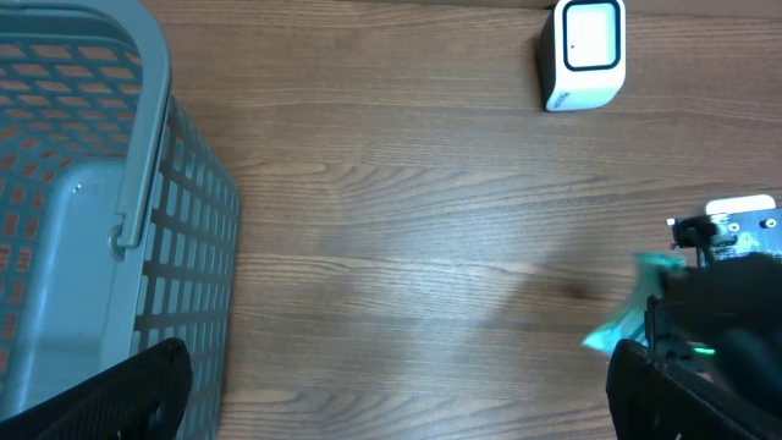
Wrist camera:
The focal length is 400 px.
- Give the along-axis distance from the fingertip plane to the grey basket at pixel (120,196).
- ~135 mm
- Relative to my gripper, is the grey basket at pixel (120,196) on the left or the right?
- left
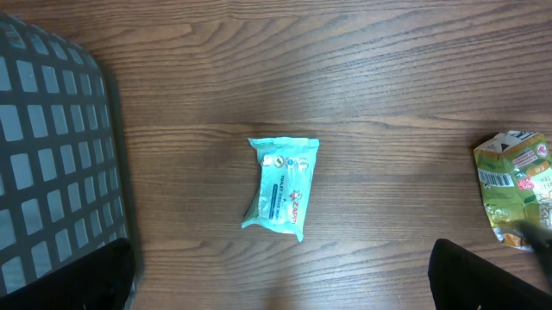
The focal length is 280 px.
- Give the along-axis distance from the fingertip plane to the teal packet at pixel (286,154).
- ~238 mm
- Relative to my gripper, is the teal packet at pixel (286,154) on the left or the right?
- right
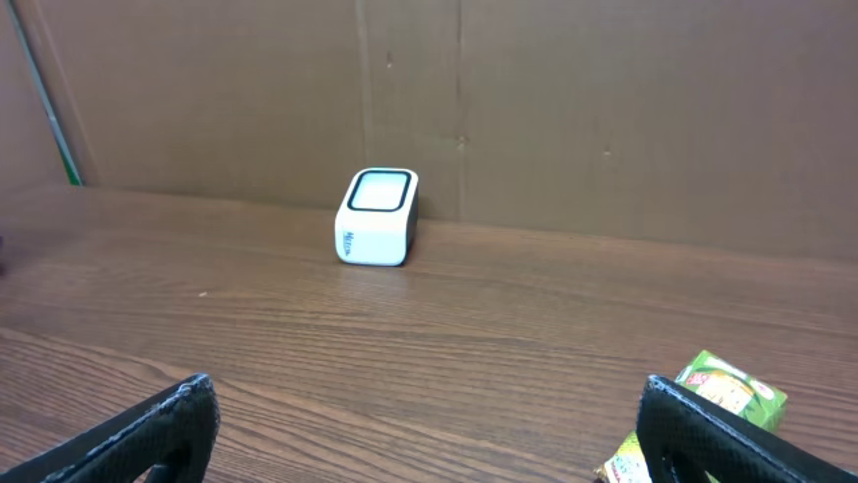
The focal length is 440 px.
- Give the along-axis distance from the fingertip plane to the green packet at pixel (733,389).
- ~141 mm
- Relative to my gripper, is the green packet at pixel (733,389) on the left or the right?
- right
